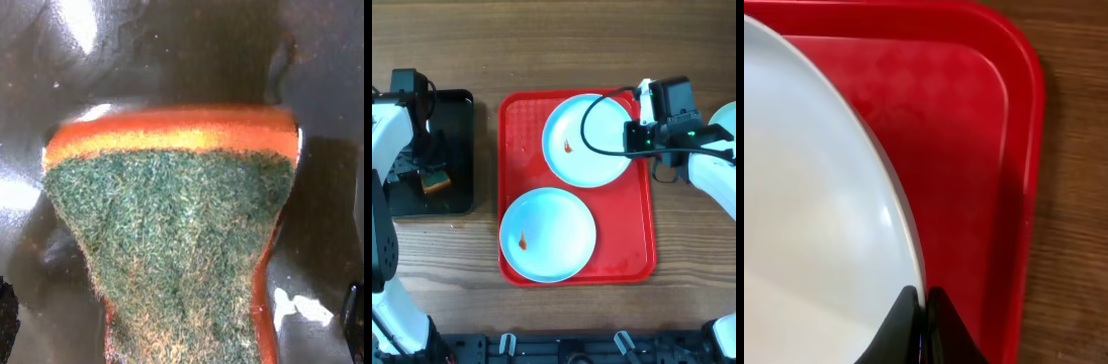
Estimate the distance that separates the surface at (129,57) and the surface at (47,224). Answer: ~0.055 m
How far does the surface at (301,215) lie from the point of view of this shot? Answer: ~0.093 m
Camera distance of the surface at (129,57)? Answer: ~0.080 m
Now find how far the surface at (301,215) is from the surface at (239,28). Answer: ~0.052 m
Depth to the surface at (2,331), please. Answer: ~0.089 m
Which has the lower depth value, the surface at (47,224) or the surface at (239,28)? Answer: the surface at (239,28)
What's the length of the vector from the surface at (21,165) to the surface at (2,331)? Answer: ~0.046 m
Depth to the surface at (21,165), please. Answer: ~0.093 m
